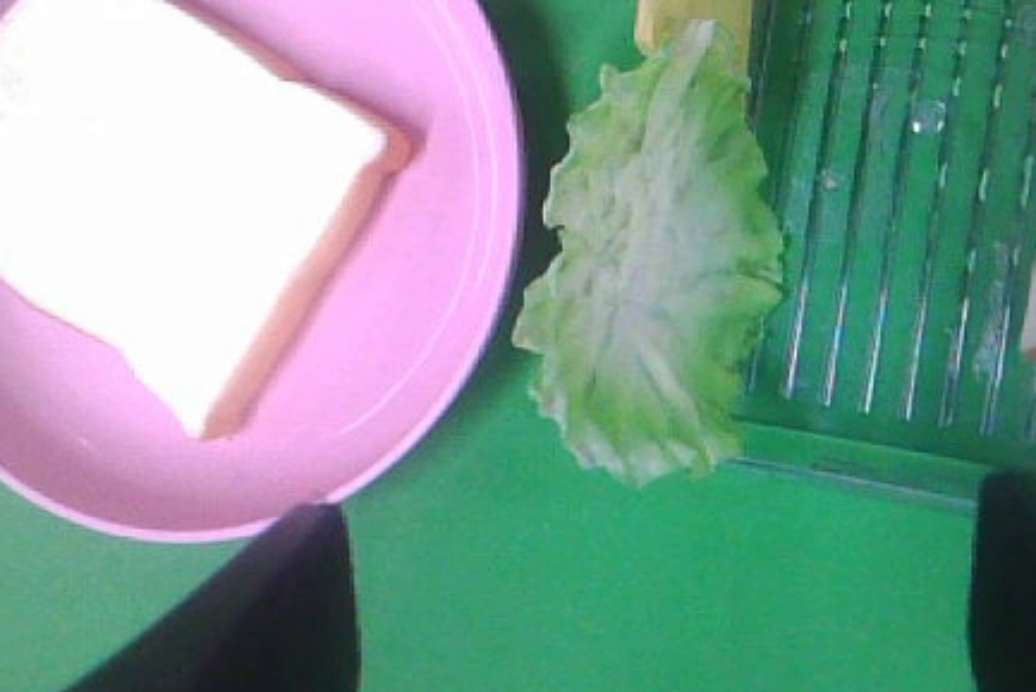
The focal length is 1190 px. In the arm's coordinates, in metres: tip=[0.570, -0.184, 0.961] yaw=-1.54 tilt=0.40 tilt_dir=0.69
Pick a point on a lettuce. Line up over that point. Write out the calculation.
Lettuce: pixel (644, 319)
Where the gripper would land: (819, 331)
Gap right in the image ≈ -0.036 m
Gap up in the image ≈ 0.009 m
Image right, in the arm's axes = (cos(yaw), sin(yaw)) = (cos(-1.54), sin(-1.54)) = (0.031, -1.000)
Image up, in the arm's axes = (-sin(yaw), cos(yaw)) = (1.000, 0.031)
Move = gap right * image right + gap up * image up = -0.036 * (0.031, -1.000) + 0.009 * (1.000, 0.031) = (0.008, 0.036) m
Goal = tip + move = (0.570, -0.184) + (0.008, 0.036) = (0.578, -0.148) m
Length of the move = sqrt(0.008^2 + 0.036^2) = 0.037 m
Lined up already (within 0.02 m)? 0.037 >= 0.02, so no
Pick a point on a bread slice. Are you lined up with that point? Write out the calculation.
Bread slice: pixel (171, 192)
Where the gripper would land: (819, 331)
Gap right in the image ≈ -0.189 m
Gap up in the image ≈ 0.038 m
Image right, in the arm's axes = (cos(yaw), sin(yaw)) = (cos(-1.54), sin(-1.54)) = (0.031, -1.000)
Image up, in the arm's axes = (-sin(yaw), cos(yaw)) = (1.000, 0.031)
Move = gap right * image right + gap up * image up = -0.189 * (0.031, -1.000) + 0.038 * (1.000, 0.031) = (0.032, 0.190) m
Goal = tip + move = (0.570, -0.184) + (0.032, 0.190) = (0.602, 0.006) m
Length of the move = sqrt(0.032^2 + 0.190^2) = 0.193 m
Lined up (within 0.02 m)? 0.193 >= 0.02, so no
